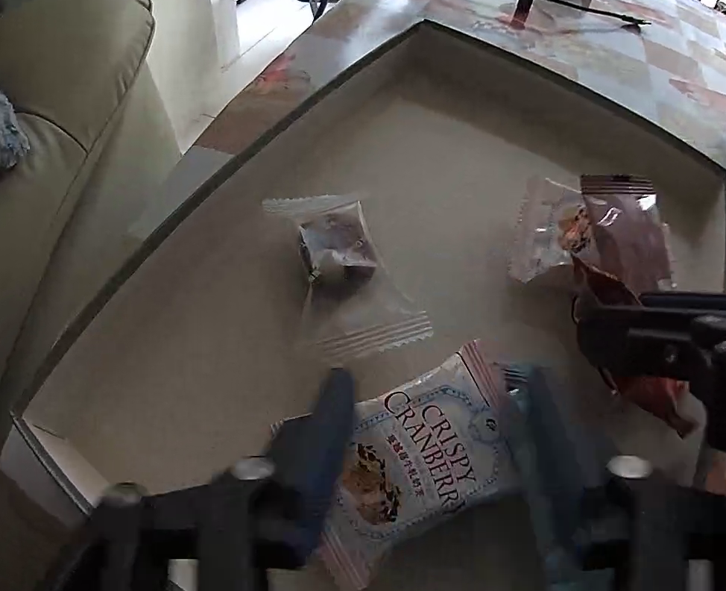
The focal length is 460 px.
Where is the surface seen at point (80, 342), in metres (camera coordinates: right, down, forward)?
(-0.098, 0.017, 0.136)

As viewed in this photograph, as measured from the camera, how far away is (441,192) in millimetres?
210

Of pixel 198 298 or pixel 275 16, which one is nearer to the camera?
pixel 198 298

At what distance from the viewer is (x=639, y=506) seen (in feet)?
0.202

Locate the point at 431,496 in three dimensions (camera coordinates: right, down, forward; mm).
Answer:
(18, 59, 124)

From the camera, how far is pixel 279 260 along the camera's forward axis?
187 millimetres

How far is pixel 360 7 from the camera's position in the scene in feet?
0.999

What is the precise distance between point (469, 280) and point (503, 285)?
0.015 m

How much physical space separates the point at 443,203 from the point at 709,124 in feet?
0.829

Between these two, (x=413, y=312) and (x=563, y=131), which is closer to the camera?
(x=413, y=312)

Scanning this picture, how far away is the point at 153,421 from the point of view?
0.152 metres

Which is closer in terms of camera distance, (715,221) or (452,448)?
(452,448)

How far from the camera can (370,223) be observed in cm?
19.8

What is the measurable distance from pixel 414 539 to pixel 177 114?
1.037m

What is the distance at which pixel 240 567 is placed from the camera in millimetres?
58

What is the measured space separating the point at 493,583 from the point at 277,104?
250 millimetres

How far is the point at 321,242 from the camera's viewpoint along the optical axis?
0.167 m

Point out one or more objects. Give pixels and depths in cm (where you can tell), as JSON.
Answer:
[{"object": "brown-and-clear packet", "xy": [600, 227]}, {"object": "clear-wrapped dark sweet", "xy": [337, 254]}, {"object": "table", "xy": [712, 70], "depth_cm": 31.4}, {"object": "shallow beige tray", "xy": [205, 197], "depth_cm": 16.5}, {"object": "green sofa", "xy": [71, 70], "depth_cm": 39.8}]
